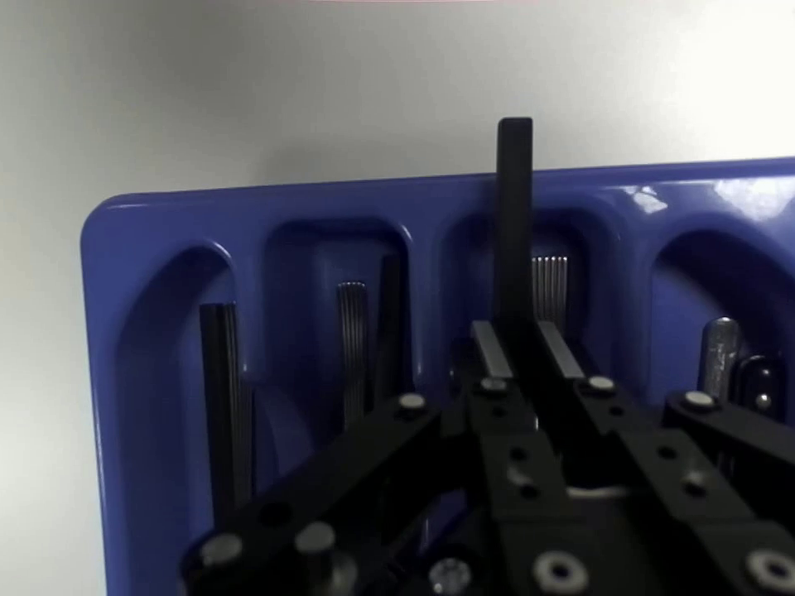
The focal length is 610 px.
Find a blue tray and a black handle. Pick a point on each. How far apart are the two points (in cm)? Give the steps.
Blue tray: at (166, 212), depth ≈ 22.9 cm
Black handle: at (515, 215), depth ≈ 17.2 cm
Difference in the image plane ≈ 12.3 cm
Depth difference = 22.9 - 17.2 = 5.7 cm
Straight-line distance = √(difference in the image plane² + depth difference²) = √(12.3² + 5.7²) = 13.6 cm
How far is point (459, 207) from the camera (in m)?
0.202
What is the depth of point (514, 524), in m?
0.081
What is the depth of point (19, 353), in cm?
30.9
